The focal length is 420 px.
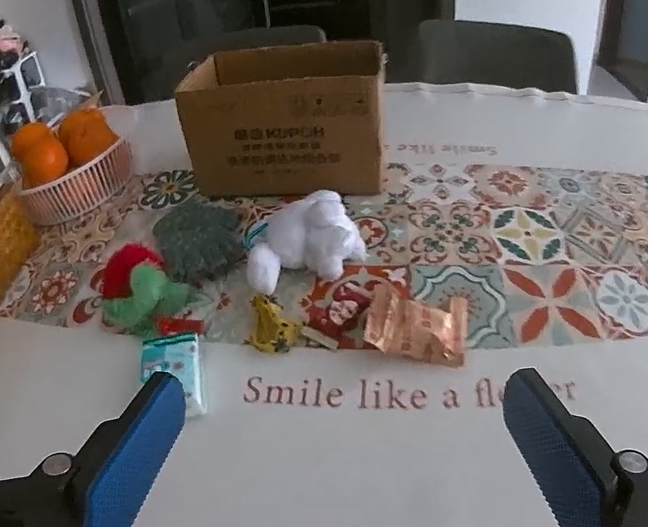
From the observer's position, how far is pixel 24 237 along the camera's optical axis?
1.619 feet

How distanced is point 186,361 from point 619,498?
323 millimetres

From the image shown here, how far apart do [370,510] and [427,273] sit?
23.3 cm

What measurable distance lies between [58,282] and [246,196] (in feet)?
0.882

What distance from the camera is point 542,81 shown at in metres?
0.744

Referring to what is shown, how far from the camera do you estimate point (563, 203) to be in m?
0.467

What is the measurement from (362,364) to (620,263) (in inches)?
12.23

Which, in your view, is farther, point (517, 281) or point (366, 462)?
point (517, 281)

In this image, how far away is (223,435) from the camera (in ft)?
1.018

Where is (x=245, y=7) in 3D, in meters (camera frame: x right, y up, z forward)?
(-0.332, 1.042, 1.482)

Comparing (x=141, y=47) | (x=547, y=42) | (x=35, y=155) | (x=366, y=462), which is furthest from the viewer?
(x=141, y=47)

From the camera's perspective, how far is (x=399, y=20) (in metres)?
1.575

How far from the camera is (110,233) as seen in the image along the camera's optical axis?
514 millimetres

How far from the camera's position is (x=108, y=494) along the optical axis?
0.229 ft

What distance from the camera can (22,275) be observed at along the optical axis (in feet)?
1.559

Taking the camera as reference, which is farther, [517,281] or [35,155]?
[35,155]

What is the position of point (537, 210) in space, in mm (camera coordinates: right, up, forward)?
(257, 63, 462)

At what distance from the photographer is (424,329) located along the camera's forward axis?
1.081 ft

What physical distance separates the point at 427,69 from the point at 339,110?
0.458 meters

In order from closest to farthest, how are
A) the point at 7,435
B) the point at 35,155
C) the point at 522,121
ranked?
the point at 7,435
the point at 35,155
the point at 522,121

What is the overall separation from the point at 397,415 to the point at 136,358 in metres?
0.244

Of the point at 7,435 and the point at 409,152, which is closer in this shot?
the point at 7,435

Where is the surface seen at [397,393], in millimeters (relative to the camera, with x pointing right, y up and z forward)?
(58, -104, 323)
